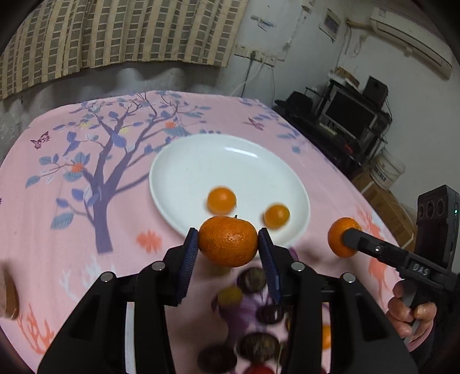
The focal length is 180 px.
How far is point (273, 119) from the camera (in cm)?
57.1
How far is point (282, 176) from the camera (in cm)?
33.0
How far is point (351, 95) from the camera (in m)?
1.03
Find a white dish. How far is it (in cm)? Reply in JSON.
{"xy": [195, 164], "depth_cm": 30.4}
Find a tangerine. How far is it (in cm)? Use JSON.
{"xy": [227, 240], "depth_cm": 10.8}
